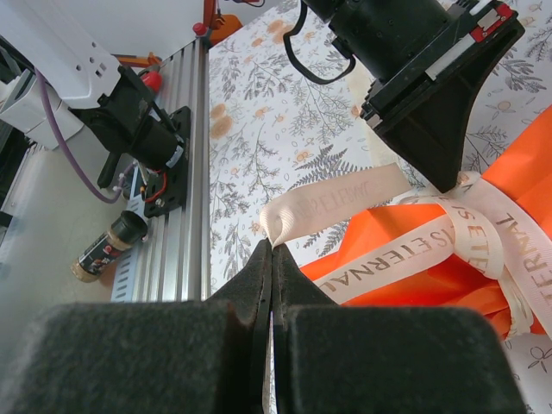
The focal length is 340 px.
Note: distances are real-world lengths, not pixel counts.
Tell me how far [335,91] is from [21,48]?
0.330 m

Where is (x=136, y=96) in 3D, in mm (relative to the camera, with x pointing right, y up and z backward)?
(-178, 138, -426)

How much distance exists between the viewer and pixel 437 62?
198 millimetres

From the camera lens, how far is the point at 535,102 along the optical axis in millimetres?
280

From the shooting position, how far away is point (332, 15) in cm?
21.7

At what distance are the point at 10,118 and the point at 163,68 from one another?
1.155 feet

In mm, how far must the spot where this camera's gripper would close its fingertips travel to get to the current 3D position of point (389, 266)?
65

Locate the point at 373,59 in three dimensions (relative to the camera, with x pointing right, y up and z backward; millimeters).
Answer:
(62, 96, -221)

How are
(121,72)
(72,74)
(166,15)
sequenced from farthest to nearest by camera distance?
(166,15)
(121,72)
(72,74)

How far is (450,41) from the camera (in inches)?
7.50

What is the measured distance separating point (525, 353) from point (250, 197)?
11.13 inches

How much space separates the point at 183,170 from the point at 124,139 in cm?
8.6

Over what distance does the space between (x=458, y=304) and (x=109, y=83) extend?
0.406 m

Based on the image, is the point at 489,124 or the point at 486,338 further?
the point at 489,124

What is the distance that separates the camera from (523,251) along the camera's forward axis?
182 millimetres

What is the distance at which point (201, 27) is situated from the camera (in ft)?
2.209

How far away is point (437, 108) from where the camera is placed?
0.227m

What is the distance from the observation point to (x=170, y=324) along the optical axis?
1.31 inches

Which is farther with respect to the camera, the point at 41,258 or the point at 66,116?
the point at 66,116

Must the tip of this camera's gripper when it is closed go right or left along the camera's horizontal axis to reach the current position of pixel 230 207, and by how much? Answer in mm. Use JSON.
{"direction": "left", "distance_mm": 54}

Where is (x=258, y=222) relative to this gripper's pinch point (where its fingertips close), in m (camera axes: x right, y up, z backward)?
(-0.019, 0.000, -0.222)

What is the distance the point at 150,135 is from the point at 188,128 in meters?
0.087

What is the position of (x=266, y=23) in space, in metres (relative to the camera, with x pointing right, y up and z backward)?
(-0.020, 0.309, -0.573)

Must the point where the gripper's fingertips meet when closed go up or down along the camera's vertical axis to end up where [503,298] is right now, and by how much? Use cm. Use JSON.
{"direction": "down", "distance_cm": 3.1}

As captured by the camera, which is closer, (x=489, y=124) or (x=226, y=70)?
(x=489, y=124)

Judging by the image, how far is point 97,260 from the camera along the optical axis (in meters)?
0.436

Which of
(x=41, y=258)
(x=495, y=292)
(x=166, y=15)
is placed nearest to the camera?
(x=495, y=292)
